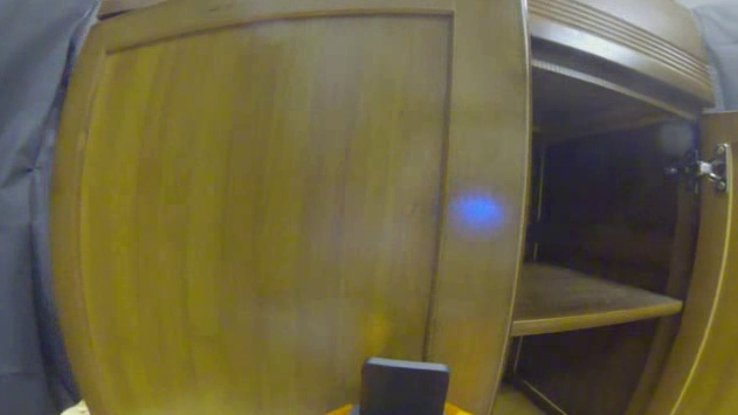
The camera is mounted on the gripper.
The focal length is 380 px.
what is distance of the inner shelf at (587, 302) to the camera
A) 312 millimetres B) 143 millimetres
A
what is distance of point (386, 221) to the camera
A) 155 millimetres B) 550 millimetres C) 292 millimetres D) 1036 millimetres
A
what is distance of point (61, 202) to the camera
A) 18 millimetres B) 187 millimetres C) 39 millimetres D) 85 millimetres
B
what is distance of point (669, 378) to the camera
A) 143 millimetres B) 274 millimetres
B
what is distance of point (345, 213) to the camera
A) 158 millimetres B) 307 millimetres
A
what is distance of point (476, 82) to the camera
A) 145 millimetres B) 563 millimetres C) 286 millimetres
A
